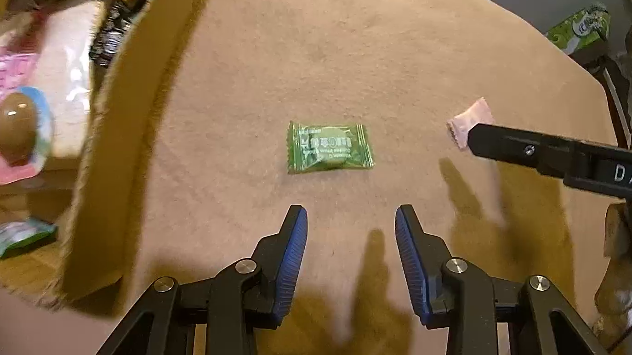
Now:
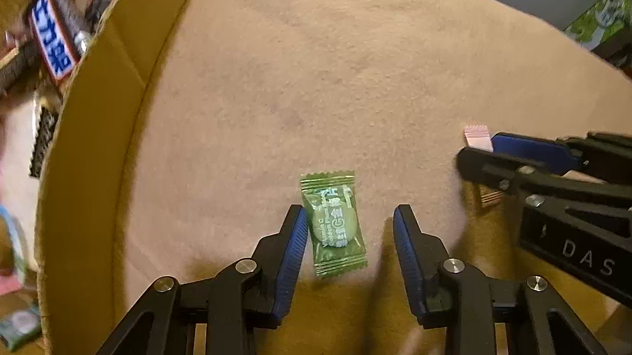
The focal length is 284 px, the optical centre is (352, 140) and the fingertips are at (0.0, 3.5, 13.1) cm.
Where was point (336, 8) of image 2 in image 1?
out of view
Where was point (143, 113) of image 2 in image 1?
[187, 34]
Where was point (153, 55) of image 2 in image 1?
out of view
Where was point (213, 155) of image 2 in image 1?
[250, 71]
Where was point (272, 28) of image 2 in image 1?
out of view
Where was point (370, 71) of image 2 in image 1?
[377, 28]
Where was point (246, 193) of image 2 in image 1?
[278, 104]
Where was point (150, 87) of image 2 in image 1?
[195, 15]
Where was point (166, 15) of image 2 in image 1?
out of view
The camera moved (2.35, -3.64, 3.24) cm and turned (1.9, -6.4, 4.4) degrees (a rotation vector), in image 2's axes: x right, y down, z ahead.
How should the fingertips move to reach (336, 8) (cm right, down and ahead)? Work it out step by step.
Same point in image 1: out of view, so can't triangulate
Depth ~ 16.8 cm
Right of the camera ~ -1.1 cm
Down from the camera ~ -8.5 cm
From the fingertips = (right, down, depth) - fingertips = (-1.1, -8.5, 16.8) - (0.0, 3.5, 13.1) = (-1.1, -12.0, 3.7) cm
Between the fingers? no
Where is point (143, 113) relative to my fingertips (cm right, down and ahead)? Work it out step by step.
Same point in image 1: (187, 34)
Lens distortion: too large to triangulate
Depth ~ 11.8 cm
Right of the camera ~ -10.9 cm
Down from the camera ~ -1.4 cm
From the fingertips = (right, down, depth) - fingertips = (-10.9, -1.4, 11.8) - (0.0, 3.5, 13.1) = (-10.9, -4.9, -1.3) cm
Between the fingers? no
